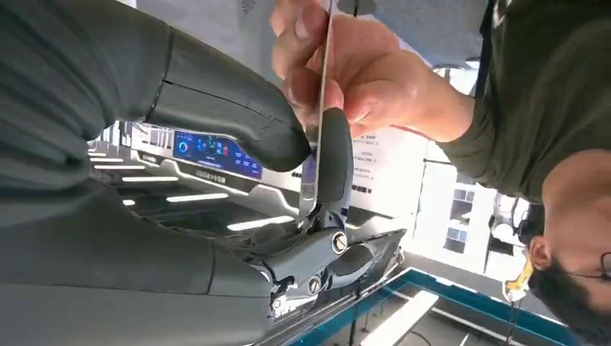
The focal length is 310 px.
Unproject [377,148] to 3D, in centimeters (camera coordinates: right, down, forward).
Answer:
(109.0, -40.9, 472.8)

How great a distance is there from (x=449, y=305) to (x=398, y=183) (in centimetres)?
177.9

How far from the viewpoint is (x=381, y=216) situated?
4.61m

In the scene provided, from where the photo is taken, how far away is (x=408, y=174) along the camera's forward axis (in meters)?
4.63

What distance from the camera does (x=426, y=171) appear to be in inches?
189.93

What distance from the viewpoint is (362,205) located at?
15.764 ft

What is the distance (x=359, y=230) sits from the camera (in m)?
4.74

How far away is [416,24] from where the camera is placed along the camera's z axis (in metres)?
2.47

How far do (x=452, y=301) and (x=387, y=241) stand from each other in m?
0.96

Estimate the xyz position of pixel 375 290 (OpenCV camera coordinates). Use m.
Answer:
(0.767, 1.272, 3.418)

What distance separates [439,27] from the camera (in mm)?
2465

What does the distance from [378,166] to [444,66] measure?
5.626 ft

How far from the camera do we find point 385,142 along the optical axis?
4.66 meters

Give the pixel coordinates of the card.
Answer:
(323, 101)

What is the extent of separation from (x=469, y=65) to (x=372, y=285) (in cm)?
254.8
